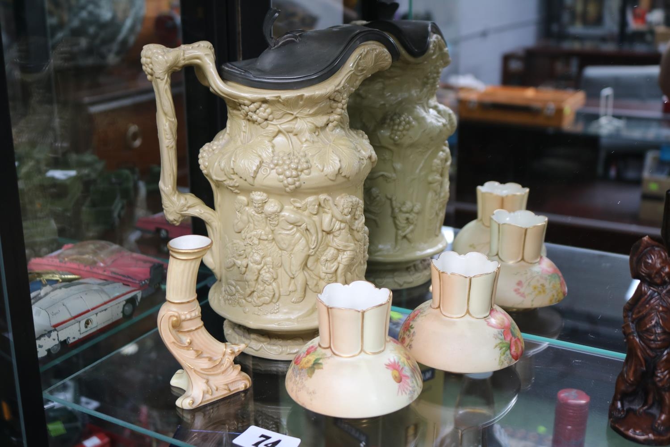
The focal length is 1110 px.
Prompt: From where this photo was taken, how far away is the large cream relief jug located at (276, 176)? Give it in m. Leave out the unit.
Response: 0.763

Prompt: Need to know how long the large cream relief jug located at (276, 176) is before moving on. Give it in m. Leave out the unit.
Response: 0.243

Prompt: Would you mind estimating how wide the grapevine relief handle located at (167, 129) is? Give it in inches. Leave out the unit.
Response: 2.3

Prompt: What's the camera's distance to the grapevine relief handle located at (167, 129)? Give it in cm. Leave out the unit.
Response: 78.9

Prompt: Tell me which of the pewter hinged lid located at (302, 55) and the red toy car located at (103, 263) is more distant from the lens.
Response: red toy car

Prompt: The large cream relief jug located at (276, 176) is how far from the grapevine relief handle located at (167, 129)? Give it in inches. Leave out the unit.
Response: 3.5

